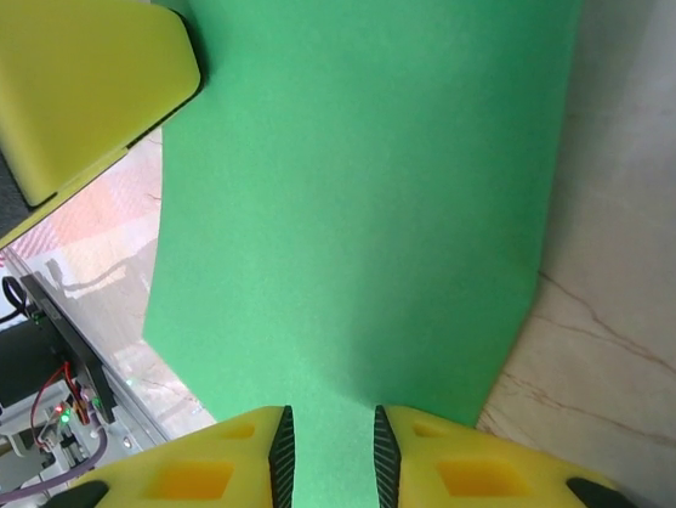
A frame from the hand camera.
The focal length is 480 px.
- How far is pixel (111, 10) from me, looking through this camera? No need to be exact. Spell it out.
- Eight centimetres
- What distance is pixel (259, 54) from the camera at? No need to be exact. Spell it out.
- Eight centimetres
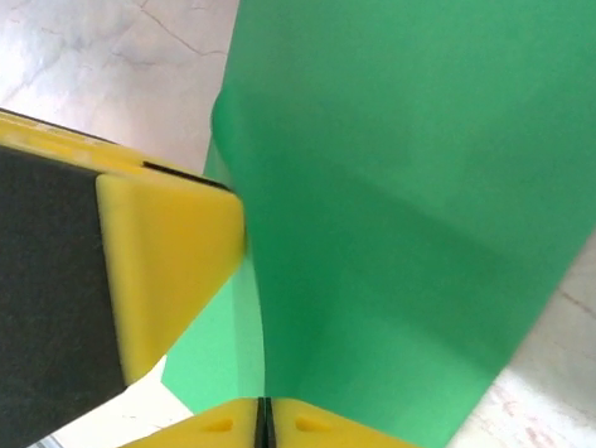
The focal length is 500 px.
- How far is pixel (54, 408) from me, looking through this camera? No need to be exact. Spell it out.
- Eight centimetres
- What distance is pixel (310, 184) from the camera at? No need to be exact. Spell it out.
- Thirteen centimetres
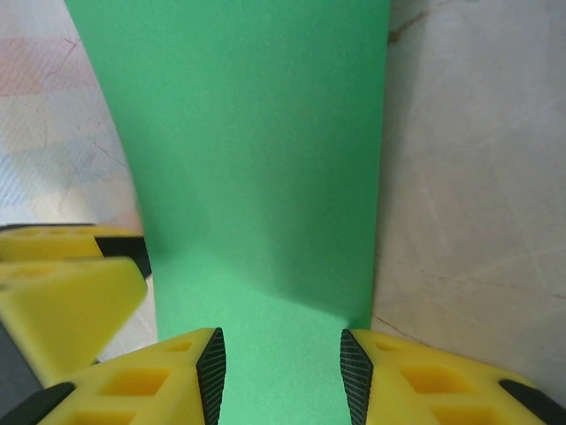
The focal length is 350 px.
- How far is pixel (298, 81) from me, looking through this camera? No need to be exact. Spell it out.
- Seven centimetres
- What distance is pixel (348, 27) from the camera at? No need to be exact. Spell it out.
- Six centimetres
